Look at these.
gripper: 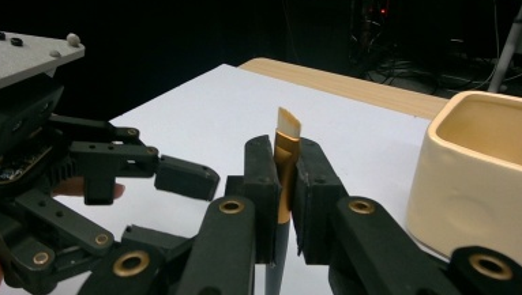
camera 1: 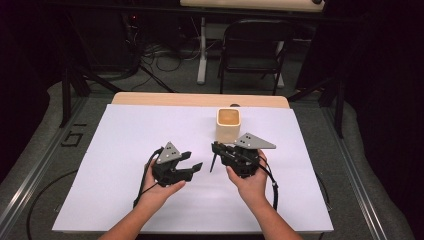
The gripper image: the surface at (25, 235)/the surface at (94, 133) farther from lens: surface at (94, 133)
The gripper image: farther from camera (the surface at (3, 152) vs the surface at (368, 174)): surface at (368, 174)
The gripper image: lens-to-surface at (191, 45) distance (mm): 1436
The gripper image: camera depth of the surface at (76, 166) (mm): 170
